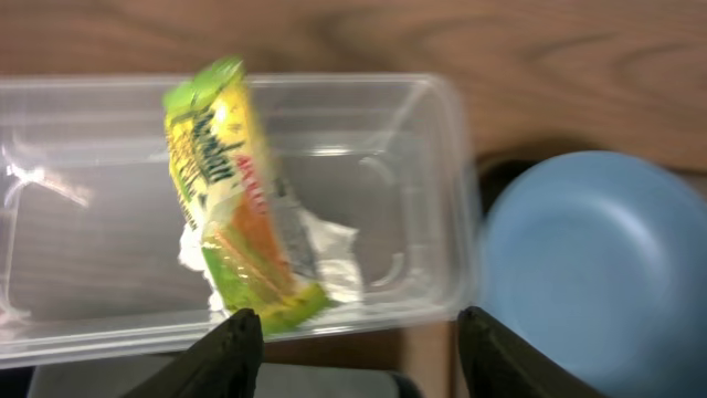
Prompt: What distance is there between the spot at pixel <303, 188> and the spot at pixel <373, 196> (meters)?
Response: 0.056 meters

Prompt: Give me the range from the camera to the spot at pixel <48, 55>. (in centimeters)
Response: 28.6 centimeters

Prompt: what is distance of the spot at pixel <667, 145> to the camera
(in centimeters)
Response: 33.0 centimeters

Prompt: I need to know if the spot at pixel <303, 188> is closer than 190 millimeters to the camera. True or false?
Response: False

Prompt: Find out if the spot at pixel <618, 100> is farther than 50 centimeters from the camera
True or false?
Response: False

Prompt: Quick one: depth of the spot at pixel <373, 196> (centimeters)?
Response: 28.8 centimeters

